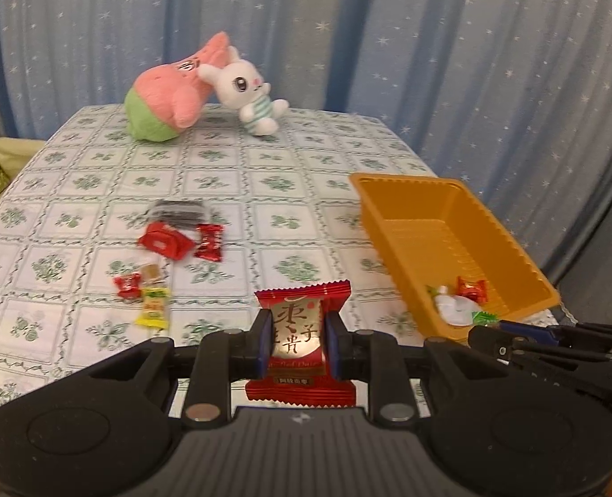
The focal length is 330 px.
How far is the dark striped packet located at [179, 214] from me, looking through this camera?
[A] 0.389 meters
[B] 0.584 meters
[A] 0.389 meters
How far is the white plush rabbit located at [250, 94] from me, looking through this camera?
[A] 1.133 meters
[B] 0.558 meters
[B] 0.558 meters
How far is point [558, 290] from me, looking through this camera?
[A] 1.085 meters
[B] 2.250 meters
[A] 1.085 meters
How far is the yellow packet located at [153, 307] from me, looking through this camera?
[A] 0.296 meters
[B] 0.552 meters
[A] 0.296 meters
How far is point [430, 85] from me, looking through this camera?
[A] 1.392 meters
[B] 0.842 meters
[B] 0.842 meters
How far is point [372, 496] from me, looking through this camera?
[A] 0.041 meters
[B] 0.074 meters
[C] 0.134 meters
[A] 0.041 meters
